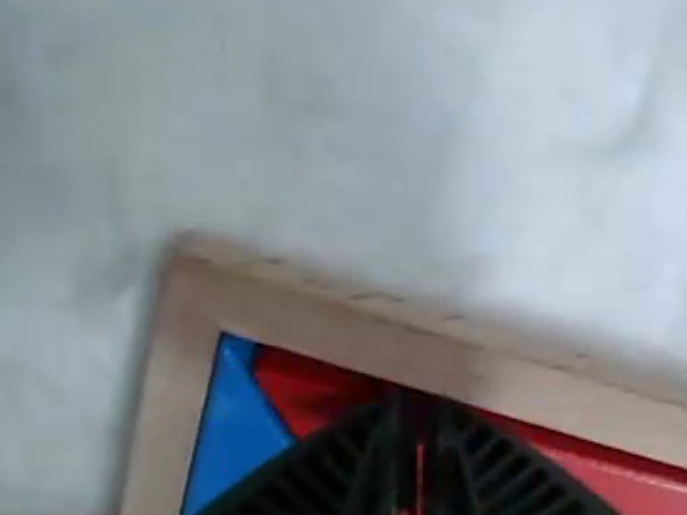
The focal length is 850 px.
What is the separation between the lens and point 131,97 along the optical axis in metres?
0.118

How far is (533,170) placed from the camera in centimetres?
11.3

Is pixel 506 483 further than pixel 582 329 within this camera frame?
No

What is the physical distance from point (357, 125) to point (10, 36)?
4.5cm

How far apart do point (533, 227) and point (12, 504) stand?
100 mm

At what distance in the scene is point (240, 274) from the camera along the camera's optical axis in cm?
11.8

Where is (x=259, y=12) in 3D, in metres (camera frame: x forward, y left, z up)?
(0.111, 0.010, 0.031)

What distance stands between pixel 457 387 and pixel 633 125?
44 millimetres

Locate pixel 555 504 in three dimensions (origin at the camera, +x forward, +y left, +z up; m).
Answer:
(0.094, -0.024, -0.028)

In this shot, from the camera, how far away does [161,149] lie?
0.396 ft

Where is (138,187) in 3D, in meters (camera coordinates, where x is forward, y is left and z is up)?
(0.124, 0.028, 0.010)

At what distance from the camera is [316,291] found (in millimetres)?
119

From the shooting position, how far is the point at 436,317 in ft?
0.393

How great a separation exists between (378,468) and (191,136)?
5.1 cm

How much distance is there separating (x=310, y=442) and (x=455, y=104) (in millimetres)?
48

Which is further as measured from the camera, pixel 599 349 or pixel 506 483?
pixel 599 349

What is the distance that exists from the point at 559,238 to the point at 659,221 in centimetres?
1.4

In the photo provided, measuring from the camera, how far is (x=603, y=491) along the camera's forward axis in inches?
4.85

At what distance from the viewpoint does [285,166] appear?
119 mm

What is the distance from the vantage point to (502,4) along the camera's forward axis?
0.105 meters
